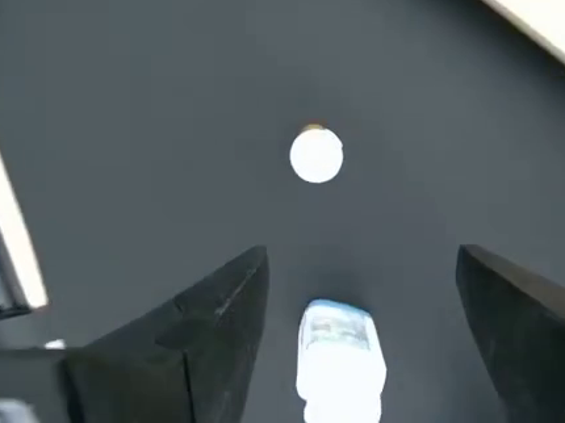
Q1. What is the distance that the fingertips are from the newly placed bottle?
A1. 160 millimeters.

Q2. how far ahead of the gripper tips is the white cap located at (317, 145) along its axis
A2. 115 millimeters.

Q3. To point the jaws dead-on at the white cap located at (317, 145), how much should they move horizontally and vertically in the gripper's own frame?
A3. 14 millimeters left and 0 millimeters up.

